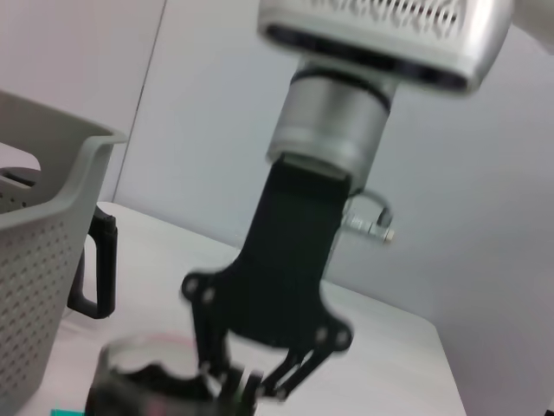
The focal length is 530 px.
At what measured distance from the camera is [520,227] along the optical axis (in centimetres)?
79.2

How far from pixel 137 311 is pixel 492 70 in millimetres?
598

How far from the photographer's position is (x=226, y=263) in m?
0.770

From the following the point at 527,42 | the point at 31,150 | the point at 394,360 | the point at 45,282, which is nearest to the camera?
the point at 45,282

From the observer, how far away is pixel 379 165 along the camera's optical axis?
82.1 centimetres

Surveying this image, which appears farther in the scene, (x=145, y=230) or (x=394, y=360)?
(x=145, y=230)

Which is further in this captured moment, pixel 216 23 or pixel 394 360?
pixel 216 23

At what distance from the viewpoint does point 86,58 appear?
0.847 m

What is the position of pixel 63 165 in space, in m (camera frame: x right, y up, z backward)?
(-0.147, 0.033, -0.375)

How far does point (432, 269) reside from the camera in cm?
82.7

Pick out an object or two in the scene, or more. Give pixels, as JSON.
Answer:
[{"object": "cup", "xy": [143, 389]}]

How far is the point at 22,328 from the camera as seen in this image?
299 millimetres

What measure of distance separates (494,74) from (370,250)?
316 millimetres

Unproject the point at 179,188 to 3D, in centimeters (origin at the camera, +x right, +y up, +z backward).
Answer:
(-15.5, 3.9, -88.8)

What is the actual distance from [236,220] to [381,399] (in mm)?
426

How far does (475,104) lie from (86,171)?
2.123 ft

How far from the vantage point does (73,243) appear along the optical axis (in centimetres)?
32.8

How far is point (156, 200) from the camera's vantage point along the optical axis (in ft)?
2.948
